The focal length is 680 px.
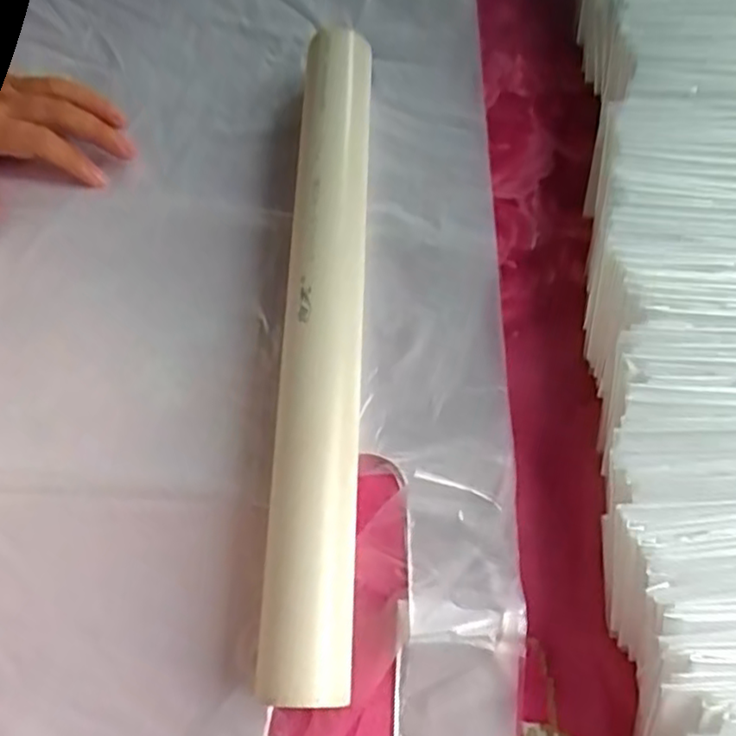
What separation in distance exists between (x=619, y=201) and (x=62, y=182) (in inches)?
12.14

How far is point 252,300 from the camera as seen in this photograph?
1.223ft

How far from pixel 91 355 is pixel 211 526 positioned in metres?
0.128

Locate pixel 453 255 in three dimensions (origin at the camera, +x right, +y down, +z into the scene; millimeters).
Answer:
(47, -62, 372)

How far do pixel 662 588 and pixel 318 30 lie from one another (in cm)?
36.0

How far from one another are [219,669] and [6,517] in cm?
13.0

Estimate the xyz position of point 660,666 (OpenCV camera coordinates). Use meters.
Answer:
(0.110, 0.113, 0.255)

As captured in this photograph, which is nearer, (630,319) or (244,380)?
(630,319)

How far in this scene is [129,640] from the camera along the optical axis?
308 millimetres

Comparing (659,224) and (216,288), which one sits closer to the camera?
(659,224)

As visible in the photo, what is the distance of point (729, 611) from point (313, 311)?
215 millimetres

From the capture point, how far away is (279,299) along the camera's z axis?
1.193 feet

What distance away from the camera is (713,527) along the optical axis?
279mm

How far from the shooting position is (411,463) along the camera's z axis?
13.01 inches

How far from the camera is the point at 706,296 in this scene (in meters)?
0.310

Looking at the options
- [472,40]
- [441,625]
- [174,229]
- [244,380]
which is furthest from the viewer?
[472,40]

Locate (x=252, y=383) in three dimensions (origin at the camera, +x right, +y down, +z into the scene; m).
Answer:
(-0.060, 0.008, 0.350)

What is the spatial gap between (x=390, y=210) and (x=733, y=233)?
17.6 centimetres

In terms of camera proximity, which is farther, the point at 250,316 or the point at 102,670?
the point at 250,316

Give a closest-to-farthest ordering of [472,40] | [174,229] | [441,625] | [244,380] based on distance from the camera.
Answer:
[441,625], [244,380], [174,229], [472,40]

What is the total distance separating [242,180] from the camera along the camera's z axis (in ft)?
1.308

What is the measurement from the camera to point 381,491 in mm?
332

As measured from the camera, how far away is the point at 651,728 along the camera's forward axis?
0.264 metres
